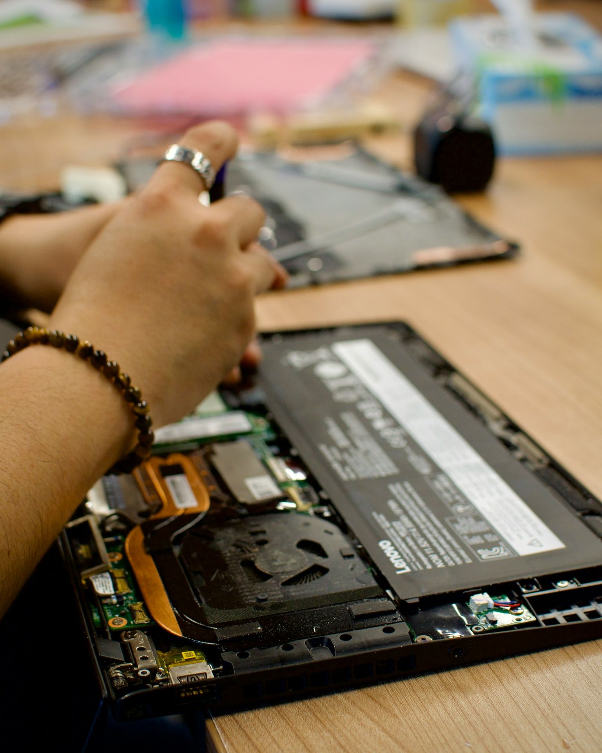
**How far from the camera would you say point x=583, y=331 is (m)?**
0.67 m or so.

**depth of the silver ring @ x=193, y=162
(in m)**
0.58 m, roughly.

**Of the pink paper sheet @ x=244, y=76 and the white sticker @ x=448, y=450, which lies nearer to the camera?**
The white sticker is closer to the camera.

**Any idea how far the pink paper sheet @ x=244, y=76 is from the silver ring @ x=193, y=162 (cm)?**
55 cm or so.

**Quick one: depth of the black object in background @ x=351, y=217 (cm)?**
The camera is 81 cm from the black object in background @ x=351, y=217.

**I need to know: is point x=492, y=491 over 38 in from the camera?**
no

